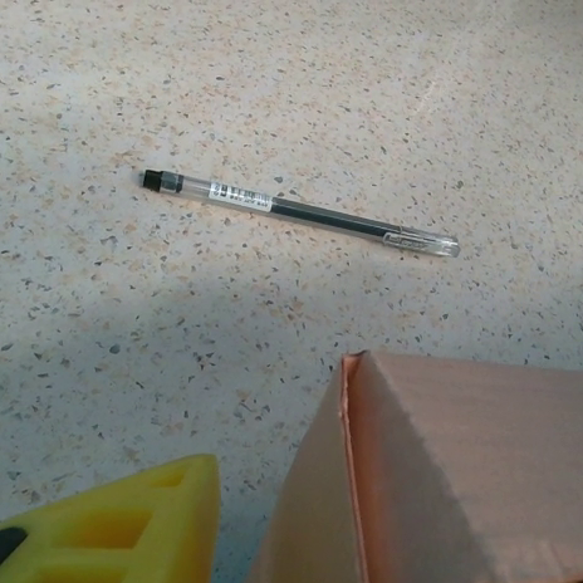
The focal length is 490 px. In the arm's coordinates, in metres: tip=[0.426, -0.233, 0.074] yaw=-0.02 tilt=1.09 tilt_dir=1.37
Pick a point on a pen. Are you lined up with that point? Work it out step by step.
Pen: at (297, 211)
Where the gripper would land if lowered vertically: (277, 480)
Error right in the picture: about 0.026 m
Error up in the picture: about 0.125 m
Picture right, in the arm's axes = (cos(yaw), sin(yaw)) = (cos(-0.02), sin(-0.02)) = (1.000, -0.020)
Picture up, in the arm's axes = (-sin(yaw), cos(yaw)) = (0.020, 1.000)
Move = error right * picture right + error up * picture up = 0.026 * (1.000, -0.020) + 0.125 * (0.020, 1.000) = (0.028, 0.124) m
Goal = tip + move = (0.426, -0.233) + (0.028, 0.124) = (0.454, -0.109) m
Length of the move = sqrt(0.028^2 + 0.124^2) = 0.127 m
Lined up (within 0.02 m)? 0.127 >= 0.02, so no
